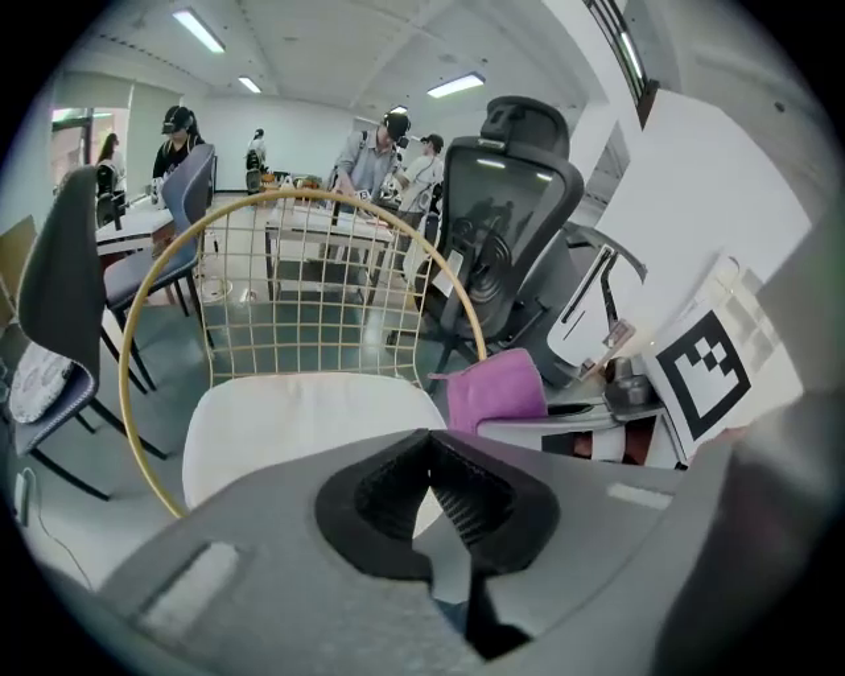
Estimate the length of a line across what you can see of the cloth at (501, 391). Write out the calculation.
Real size: about 8.7 cm
Edge pixels: (448, 409), (541, 378)
Size in the image = sqrt((541 - 448)^2 + (409 - 378)^2) = 98 px
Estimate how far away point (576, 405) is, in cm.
14.4
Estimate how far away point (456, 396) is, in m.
0.18
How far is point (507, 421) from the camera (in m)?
0.14
